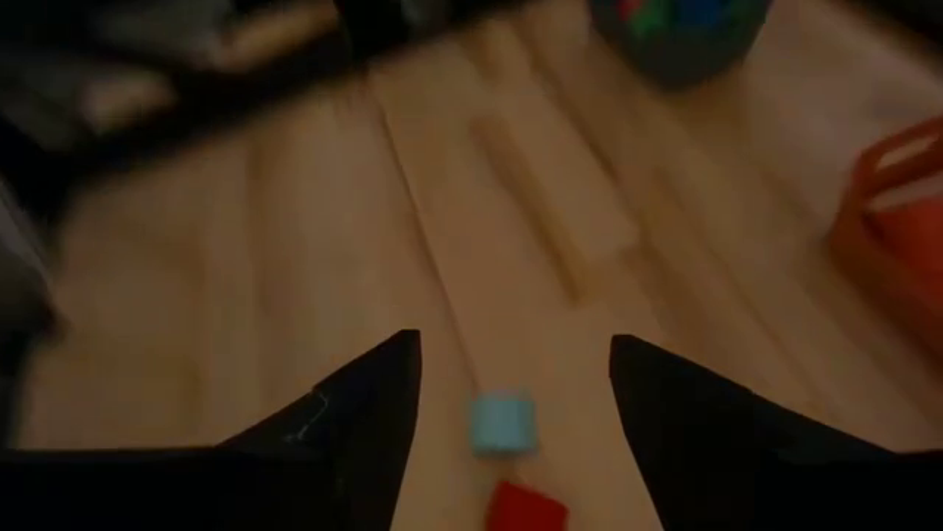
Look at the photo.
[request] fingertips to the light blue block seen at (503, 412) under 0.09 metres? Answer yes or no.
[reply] no
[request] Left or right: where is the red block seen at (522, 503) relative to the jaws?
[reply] right
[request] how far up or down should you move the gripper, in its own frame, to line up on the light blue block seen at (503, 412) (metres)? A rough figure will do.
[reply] down 0.11
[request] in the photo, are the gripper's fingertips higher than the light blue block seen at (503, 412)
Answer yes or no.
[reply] yes
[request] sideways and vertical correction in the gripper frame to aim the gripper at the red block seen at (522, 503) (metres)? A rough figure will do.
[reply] right 0.01 and down 0.13
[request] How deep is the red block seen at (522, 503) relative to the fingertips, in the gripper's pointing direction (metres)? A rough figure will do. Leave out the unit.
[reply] 0.08
